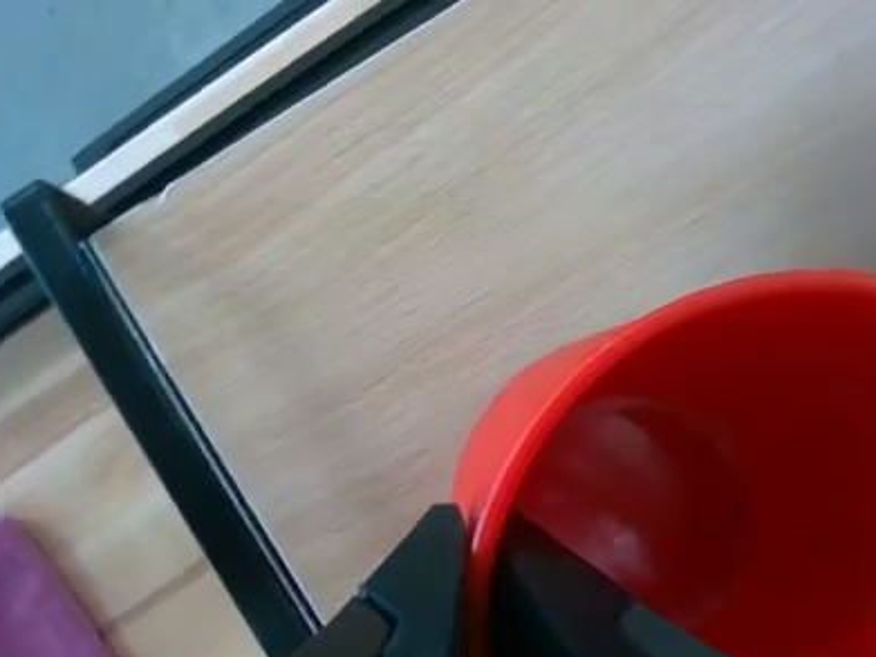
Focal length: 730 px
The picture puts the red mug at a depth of 12.9 cm.
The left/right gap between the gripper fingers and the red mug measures 6.3 cm right.
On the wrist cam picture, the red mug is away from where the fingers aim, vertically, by 0.4 cm up.
